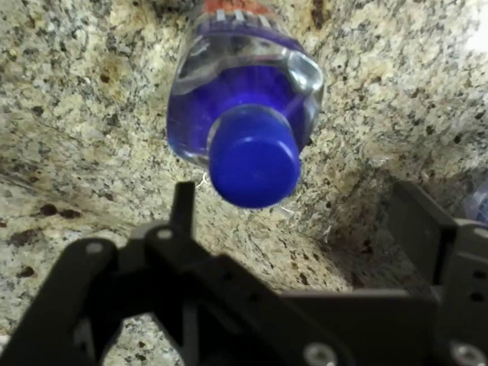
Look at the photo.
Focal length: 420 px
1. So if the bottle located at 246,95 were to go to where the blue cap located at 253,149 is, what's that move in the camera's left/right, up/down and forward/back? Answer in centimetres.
0.1 right, then 2.1 down, then 2.4 back
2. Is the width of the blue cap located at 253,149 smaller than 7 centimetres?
Yes.
